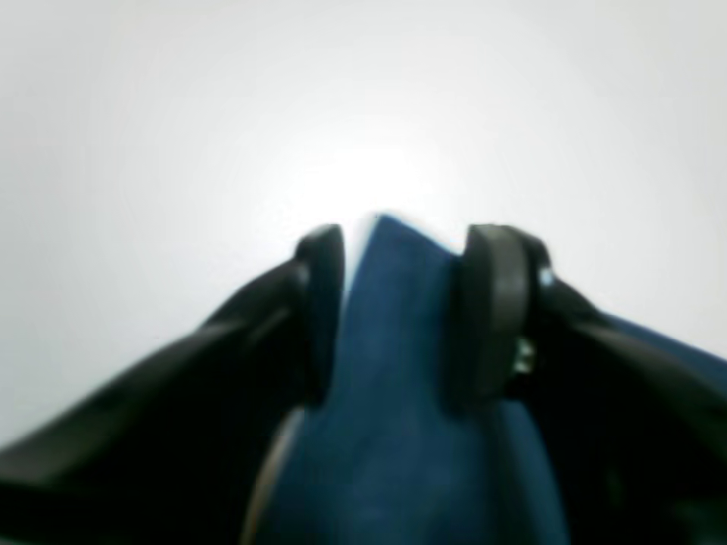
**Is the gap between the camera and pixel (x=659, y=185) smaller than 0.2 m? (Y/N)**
Y

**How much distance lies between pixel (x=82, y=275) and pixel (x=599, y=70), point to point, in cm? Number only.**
19.3

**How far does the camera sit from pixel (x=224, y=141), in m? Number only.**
0.136

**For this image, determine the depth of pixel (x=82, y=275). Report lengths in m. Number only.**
0.122

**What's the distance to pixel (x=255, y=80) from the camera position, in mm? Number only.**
142

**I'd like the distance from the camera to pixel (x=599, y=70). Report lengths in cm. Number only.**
15.5

